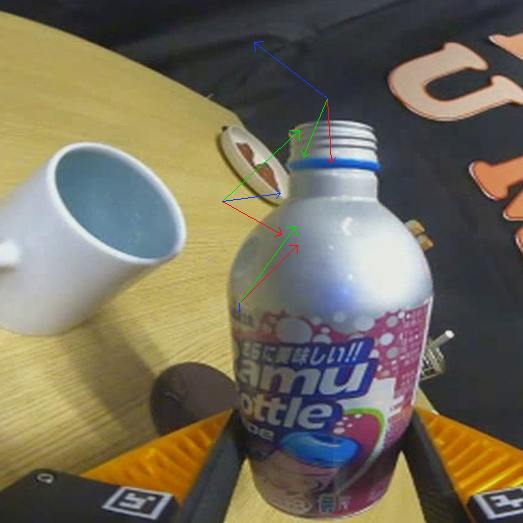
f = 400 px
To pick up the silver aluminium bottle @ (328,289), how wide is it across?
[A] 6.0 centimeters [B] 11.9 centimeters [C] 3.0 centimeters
[A]
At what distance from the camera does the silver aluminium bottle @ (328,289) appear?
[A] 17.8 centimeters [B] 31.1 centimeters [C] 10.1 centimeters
[C]
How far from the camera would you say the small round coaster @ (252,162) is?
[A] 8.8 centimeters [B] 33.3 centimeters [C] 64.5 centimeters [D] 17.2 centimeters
[C]
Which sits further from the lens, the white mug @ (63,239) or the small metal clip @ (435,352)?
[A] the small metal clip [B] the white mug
[A]
